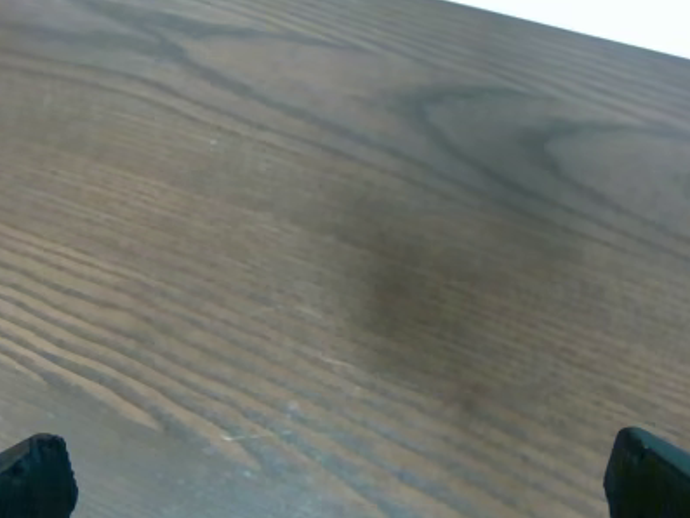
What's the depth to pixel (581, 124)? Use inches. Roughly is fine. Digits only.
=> 15
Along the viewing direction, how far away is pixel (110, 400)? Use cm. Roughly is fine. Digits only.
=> 32
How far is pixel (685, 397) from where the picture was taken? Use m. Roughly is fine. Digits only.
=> 0.31
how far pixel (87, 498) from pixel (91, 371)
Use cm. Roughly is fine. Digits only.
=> 7
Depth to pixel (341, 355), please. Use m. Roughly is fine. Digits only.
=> 0.32
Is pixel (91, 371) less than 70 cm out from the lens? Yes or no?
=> yes
